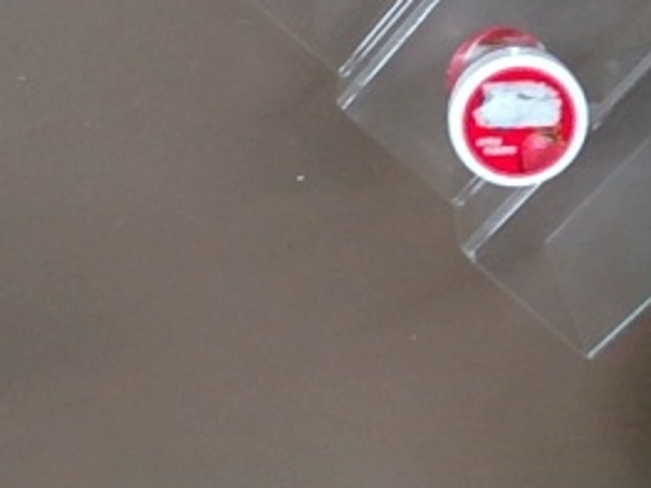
The camera's distance to the spot at pixel (226, 288) comes out to 60 centimetres.
In this image, the depth of the spot at pixel (162, 471) is roughly 66 centimetres.
For the spot at pixel (511, 157) versus the spot at pixel (503, 395), closer to the camera is the spot at pixel (511, 157).
The scene depth at the spot at pixel (513, 469) is 63 centimetres.
distance from the spot at pixel (511, 157) to the spot at pixel (186, 457) is roughly 37 centimetres
The camera is separated from the spot at pixel (525, 395) by 61 centimetres.
